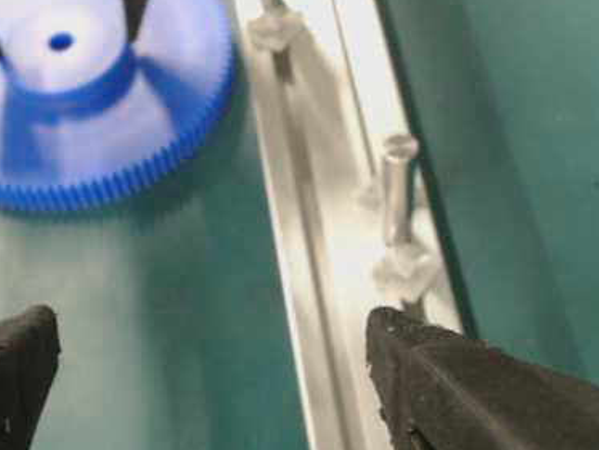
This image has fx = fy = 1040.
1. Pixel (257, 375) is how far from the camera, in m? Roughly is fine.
0.39m
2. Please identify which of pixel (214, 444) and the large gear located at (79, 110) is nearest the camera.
Pixel (214, 444)
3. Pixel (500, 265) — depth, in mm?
413mm
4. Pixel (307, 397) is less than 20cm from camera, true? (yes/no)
No
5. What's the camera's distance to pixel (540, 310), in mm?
401mm
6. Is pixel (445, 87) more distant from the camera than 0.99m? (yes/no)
No
